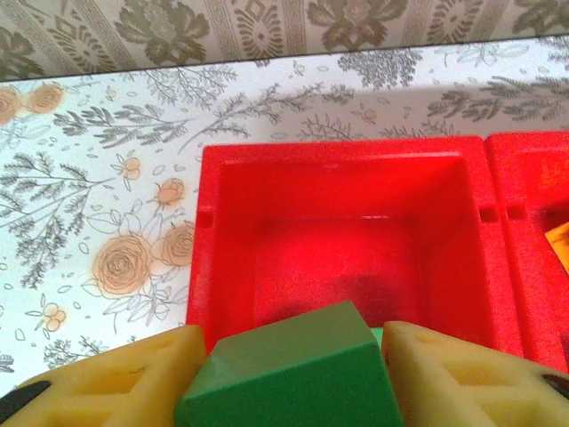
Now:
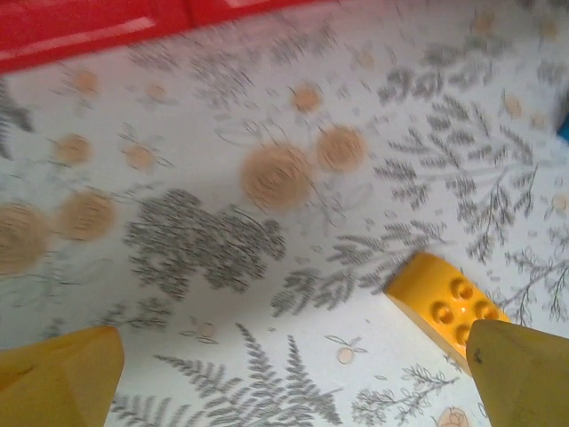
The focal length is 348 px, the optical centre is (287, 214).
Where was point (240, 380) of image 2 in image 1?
out of view
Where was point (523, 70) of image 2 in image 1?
out of view
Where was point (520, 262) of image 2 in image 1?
out of view
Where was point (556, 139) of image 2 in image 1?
out of view
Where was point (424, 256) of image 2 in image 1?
out of view
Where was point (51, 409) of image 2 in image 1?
on the gripper
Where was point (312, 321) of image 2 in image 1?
out of view
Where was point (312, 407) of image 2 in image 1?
out of view
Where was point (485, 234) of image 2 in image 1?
out of view
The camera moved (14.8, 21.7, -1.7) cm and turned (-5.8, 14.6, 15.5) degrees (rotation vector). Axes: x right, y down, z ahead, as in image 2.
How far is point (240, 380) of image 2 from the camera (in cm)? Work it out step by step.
Match in image 1: out of view, so can't triangulate
Depth by eye ≈ 17.5 cm
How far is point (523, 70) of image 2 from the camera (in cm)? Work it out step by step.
Match in image 1: out of view, so can't triangulate
Depth by eye ≈ 23.0 cm
